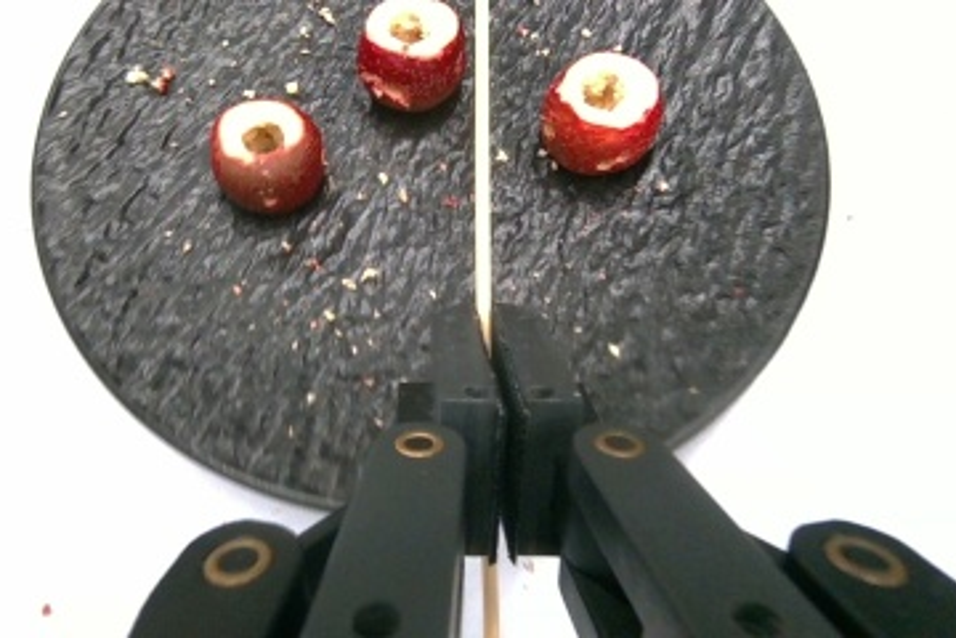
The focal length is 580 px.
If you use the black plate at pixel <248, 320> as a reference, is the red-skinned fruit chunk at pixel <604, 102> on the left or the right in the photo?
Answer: right
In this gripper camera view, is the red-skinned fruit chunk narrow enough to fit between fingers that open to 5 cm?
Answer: yep
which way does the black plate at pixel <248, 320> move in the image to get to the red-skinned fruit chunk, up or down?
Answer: up
